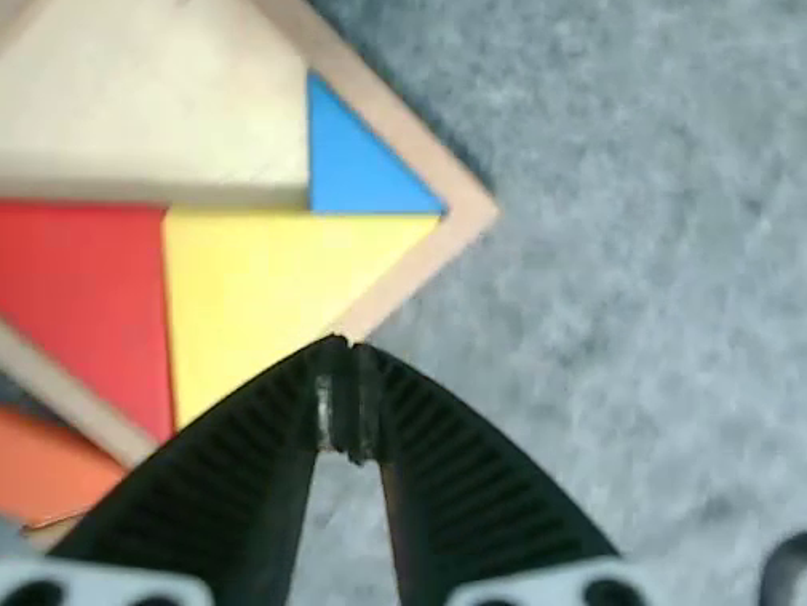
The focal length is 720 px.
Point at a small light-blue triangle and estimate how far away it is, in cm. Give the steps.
Pixel: (357, 175)
Opposite edges: (310, 207), (379, 139)
Span in the image = sqrt((379 - 310)**2 + (207 - 139)**2) = 97 px
Actual span ~ 2.4 cm
Distance = focal length * actual span / span in the image = 720 * 2.4 / 97 = 17.8 cm
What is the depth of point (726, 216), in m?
0.193
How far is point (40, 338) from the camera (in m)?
0.183
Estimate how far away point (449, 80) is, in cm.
18.1
